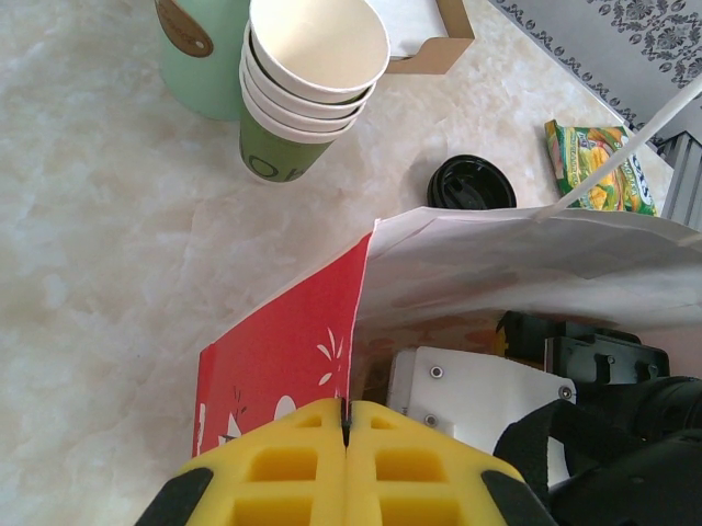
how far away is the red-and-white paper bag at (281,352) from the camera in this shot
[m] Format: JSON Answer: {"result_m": 0.143}
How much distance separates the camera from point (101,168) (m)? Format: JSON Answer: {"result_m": 0.344}
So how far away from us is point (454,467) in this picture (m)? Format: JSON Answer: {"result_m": 0.065}
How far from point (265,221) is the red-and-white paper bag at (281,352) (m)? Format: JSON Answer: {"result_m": 0.251}
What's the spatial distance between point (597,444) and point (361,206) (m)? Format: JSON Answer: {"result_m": 0.297}
